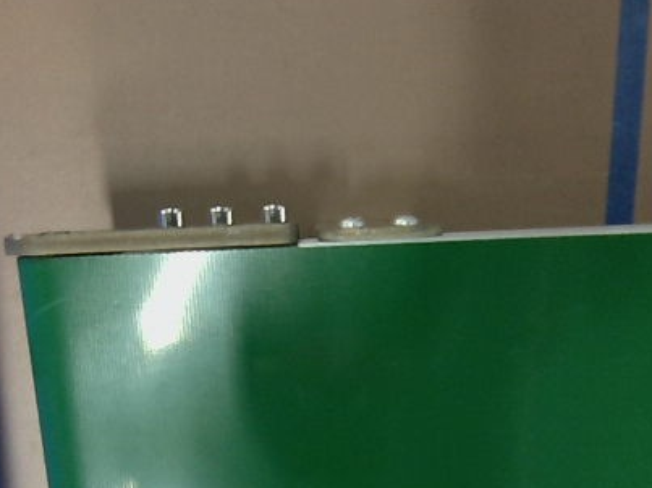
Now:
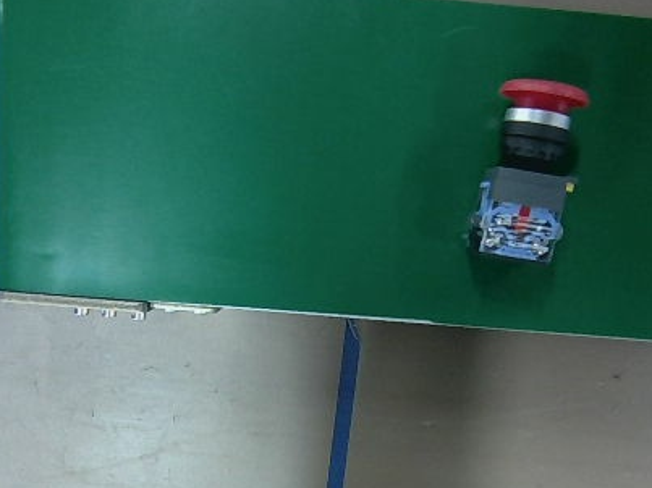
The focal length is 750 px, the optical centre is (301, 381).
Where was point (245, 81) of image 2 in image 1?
[449, 394]
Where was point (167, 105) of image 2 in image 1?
[325, 445]
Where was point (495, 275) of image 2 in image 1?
out of view
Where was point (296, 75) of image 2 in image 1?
[535, 375]
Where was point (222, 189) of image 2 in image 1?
out of view
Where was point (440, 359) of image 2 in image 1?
out of view
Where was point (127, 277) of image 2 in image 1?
out of view
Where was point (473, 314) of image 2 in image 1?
out of view
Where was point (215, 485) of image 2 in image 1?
out of view
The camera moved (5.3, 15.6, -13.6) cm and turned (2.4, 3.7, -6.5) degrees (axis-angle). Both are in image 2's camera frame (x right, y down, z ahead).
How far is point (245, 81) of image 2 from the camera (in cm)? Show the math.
Match in image 1: (449, 394)
Lens distortion: small
Without the rotation = (449, 394) rotated by (-2.4, -3.7, 6.5) degrees = (395, 439)
Parallax in y = 439 - 81 = 358 px
Pixels from centre = 439 - 381 = 58 px
Depth = (focal length * move down - pixels from centre * move ahead) / parallax = (750 * 15.6 - 58 * (-13.6)) / 358 = (11700 - (-788.8)) / 358 = 12488.8 / 358 = 34.9 cm
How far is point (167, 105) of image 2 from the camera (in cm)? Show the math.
Match in image 1: (325, 445)
Lens distortion: small
Without the rotation = (325, 445) rotated by (-2.4, -3.7, 6.5) degrees = (267, 476)
Parallax in y = 476 - 105 = 371 px
Pixels from centre = 476 - 381 = 95 px
Depth = (focal length * move down - pixels from centre * move ahead) / parallax = (750 * 15.6 - 95 * (-13.6)) / 371 = (11700 - (-1292)) / 371 = 12992 / 371 = 35.0 cm
